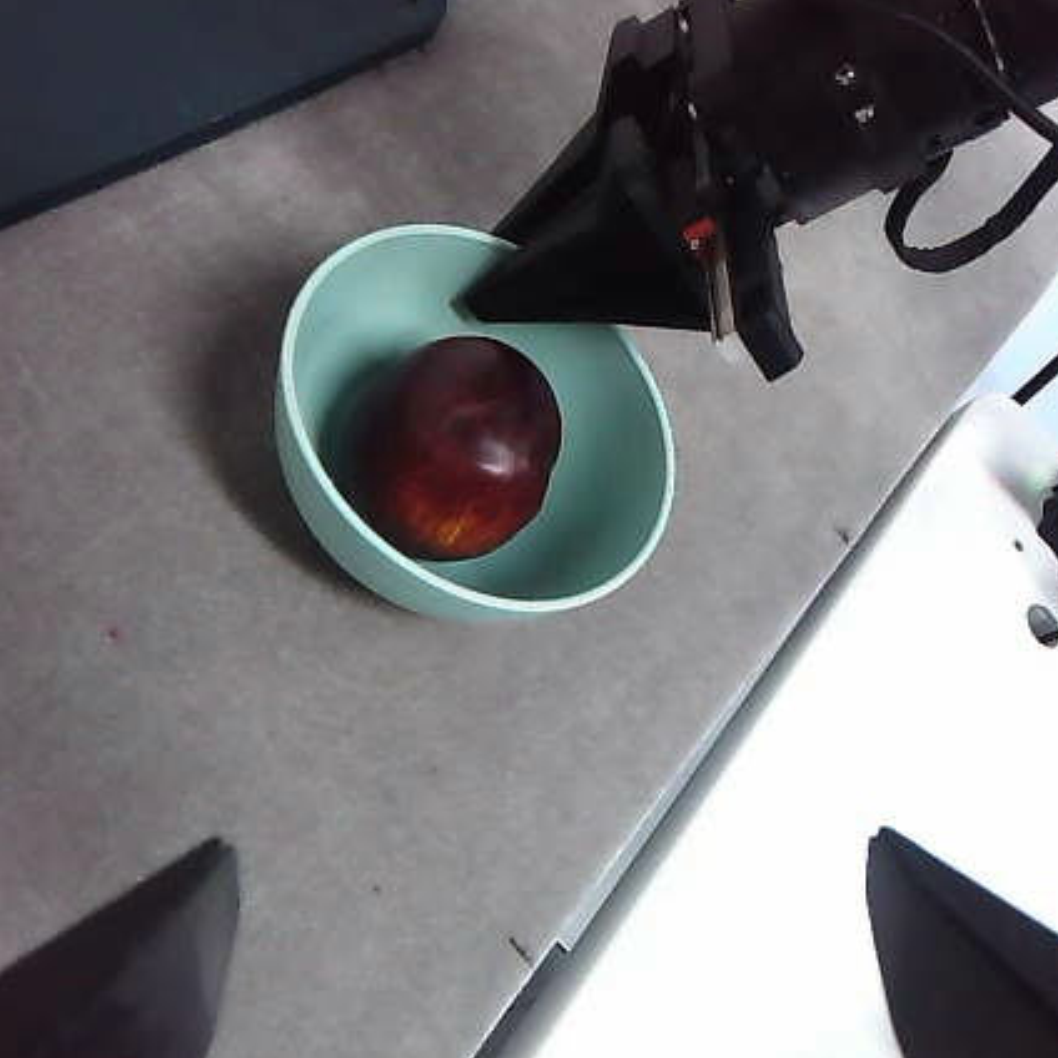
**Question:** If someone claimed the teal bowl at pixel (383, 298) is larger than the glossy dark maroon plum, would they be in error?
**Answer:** no

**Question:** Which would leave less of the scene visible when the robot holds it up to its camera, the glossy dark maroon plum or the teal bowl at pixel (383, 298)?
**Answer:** the teal bowl

